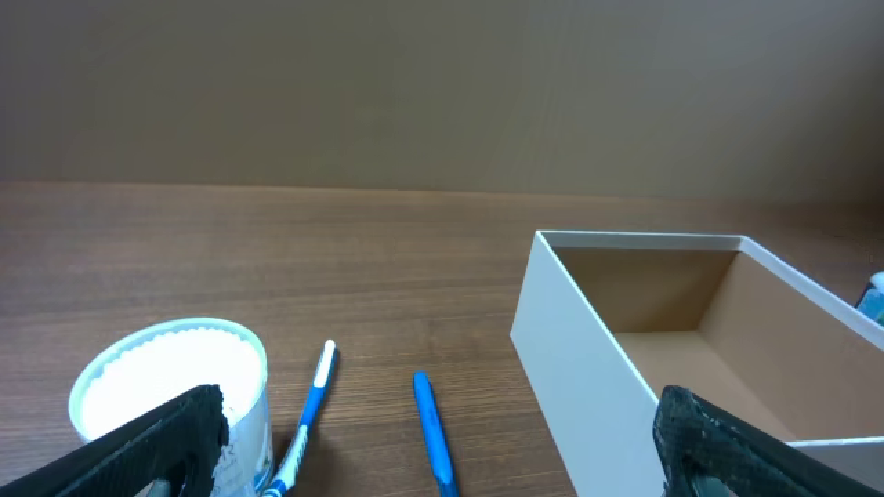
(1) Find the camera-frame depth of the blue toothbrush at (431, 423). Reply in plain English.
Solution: Around 11.1 in.
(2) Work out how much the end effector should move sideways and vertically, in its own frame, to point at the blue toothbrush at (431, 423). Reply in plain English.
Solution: The in-plane displacement from the gripper axis to the blue toothbrush at (431, 423) amounts to 0.3 in to the left and 5.9 in down.
